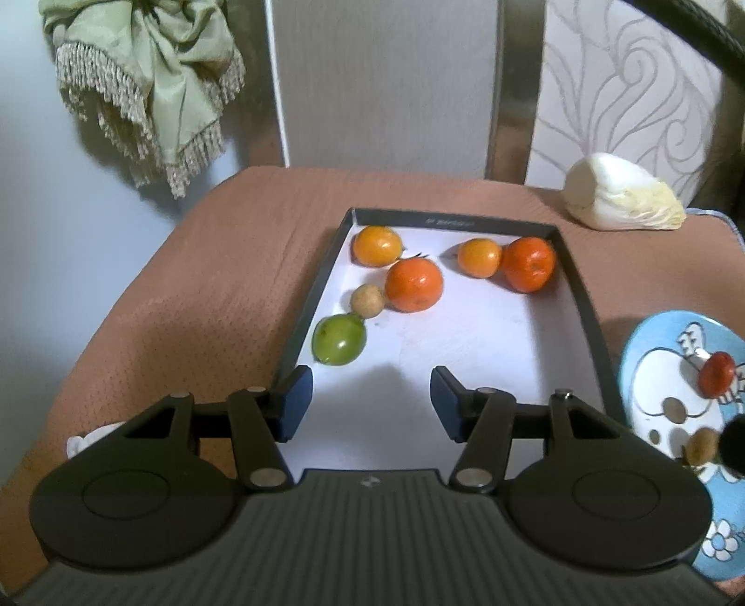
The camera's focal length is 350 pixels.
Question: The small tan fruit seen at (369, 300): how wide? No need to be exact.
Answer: 1 inch

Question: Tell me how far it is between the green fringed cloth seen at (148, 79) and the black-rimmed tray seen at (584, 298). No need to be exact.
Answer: 17 inches

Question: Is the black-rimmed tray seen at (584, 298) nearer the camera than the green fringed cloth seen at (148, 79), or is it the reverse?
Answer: the black-rimmed tray

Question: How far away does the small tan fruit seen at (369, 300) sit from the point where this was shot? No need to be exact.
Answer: 9 inches

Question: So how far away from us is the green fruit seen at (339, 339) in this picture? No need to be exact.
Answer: 8 inches

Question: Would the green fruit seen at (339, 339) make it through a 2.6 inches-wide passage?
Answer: yes

